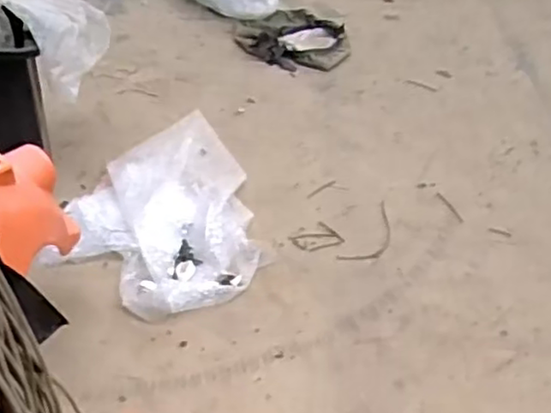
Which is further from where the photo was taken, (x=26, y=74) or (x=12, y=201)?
(x=26, y=74)

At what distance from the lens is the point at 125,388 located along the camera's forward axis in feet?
2.939

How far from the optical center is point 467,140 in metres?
1.422

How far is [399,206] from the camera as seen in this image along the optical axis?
4.059ft

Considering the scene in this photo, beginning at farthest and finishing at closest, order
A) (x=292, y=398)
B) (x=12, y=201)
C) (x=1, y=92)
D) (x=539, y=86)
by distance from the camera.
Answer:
(x=539, y=86)
(x=1, y=92)
(x=292, y=398)
(x=12, y=201)

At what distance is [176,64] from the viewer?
1619 mm

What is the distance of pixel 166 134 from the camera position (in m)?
1.338

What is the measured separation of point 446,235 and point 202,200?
17.31 inches

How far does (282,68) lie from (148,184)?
579 millimetres

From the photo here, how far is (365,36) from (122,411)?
4.222ft

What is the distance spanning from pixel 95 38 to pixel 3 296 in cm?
79.6

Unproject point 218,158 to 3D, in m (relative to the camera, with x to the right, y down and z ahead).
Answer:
(-0.114, -0.096, 1.313)

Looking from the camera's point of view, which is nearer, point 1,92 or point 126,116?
point 1,92

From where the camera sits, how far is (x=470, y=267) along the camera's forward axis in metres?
1.142

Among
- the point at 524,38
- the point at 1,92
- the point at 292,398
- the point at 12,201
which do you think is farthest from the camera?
the point at 524,38

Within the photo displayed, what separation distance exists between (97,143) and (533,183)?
0.875 m

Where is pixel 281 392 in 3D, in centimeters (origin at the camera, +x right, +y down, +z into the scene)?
(0.8, 25.7, 90.8)

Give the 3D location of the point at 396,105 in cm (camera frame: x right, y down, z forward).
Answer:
(27.8, -23.2, 152.9)

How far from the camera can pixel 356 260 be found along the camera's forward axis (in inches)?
44.77

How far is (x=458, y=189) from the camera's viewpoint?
1.287m

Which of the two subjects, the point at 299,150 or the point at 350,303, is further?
the point at 299,150

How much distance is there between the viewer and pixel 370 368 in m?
0.958

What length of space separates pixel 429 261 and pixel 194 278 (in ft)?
1.326
